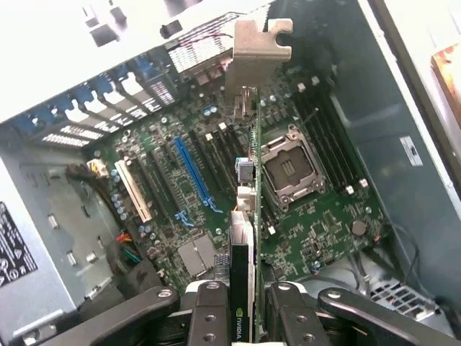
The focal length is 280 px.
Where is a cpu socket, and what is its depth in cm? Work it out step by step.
Position in the image: (292, 171)
Opposite edges: (275, 139), (303, 195)
Apparent size = sqrt((303 - 275)^2 + (195 - 139)^2) = 63 px
Real size ≈ 8.3 cm
Distance from the camera = focal length * real size / apparent size = 280 * 8.3 / 63 = 36.9 cm
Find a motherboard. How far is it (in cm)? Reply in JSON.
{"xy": [173, 169], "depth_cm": 37.8}
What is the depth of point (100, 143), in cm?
37.6
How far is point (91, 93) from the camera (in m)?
0.261
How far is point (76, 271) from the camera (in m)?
0.257
